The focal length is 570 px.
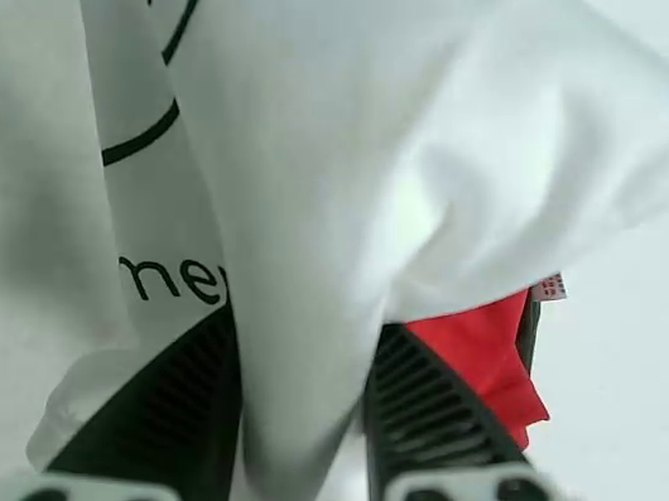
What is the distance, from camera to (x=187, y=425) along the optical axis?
0.112m

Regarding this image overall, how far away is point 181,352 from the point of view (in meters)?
0.132

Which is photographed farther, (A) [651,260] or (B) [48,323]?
(A) [651,260]

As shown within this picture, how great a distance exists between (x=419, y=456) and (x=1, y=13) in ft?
0.712

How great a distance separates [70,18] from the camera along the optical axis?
218 millimetres

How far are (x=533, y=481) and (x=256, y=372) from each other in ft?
0.226

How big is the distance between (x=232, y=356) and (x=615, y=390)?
0.845 feet

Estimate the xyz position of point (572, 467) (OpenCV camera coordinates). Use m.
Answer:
(0.129, 0.117, 0.312)

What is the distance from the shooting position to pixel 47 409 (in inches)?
9.08

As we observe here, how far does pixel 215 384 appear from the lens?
0.124 metres

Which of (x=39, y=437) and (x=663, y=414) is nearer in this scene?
(x=39, y=437)

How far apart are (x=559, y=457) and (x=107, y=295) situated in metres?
0.245

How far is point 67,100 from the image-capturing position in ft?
0.725

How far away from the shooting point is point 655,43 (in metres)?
0.301

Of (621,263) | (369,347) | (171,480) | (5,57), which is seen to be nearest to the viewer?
(171,480)

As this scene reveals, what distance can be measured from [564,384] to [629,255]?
0.077 metres

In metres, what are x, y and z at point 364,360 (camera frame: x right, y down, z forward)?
(0.007, 0.026, 0.137)

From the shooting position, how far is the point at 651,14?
0.298 meters

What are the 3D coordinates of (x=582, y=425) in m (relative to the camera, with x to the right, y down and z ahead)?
(0.134, 0.095, 0.312)

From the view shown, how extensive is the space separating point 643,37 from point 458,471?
28.5 cm

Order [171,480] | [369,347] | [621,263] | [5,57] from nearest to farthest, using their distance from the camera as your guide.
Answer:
1. [171,480]
2. [369,347]
3. [5,57]
4. [621,263]

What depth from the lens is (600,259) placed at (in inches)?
11.90

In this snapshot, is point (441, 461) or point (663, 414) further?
point (663, 414)
